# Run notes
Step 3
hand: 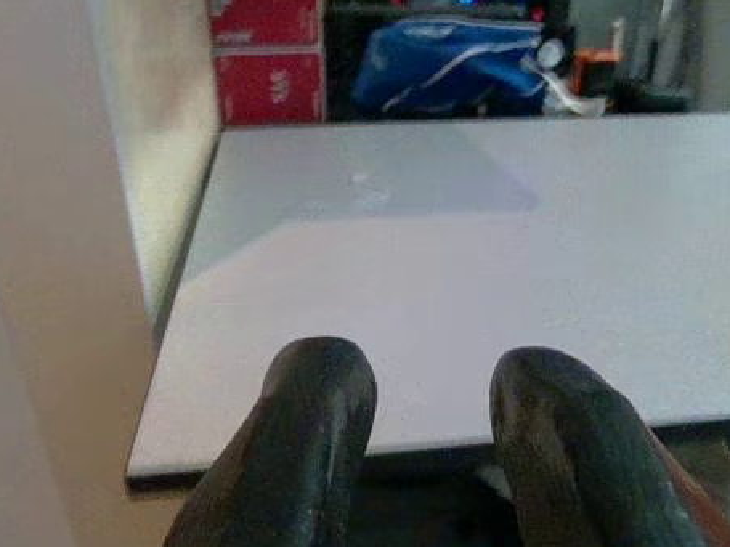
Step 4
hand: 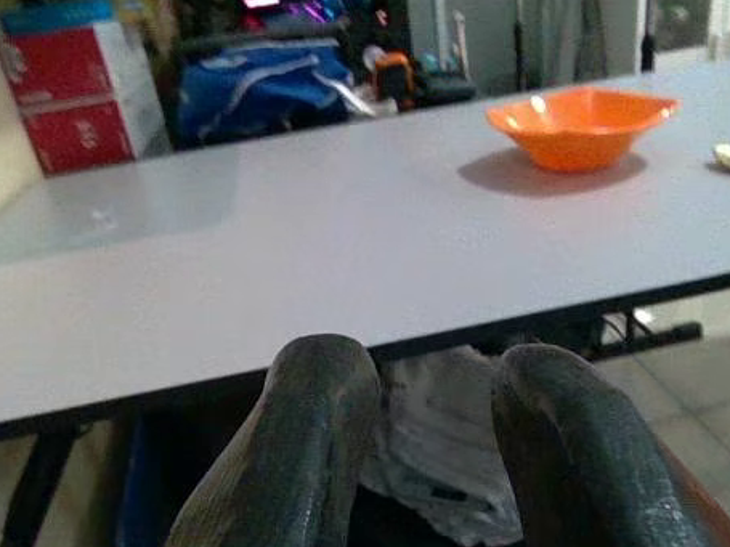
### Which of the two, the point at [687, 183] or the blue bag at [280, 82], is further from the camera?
The blue bag at [280, 82] is further.

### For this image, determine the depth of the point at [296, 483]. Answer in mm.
Approximately 63 mm.

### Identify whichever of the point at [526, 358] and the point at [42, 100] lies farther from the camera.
The point at [42, 100] is more distant.

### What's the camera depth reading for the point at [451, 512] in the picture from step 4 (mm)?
It's roughly 907 mm from the lens.

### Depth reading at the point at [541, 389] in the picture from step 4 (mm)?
Looks like 81 mm.

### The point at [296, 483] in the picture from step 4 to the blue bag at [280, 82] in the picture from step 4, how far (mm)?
Roughly 1043 mm in a straight line.

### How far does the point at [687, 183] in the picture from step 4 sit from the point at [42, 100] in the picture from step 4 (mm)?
Estimated: 884 mm.

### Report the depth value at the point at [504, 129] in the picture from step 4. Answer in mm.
About 654 mm.

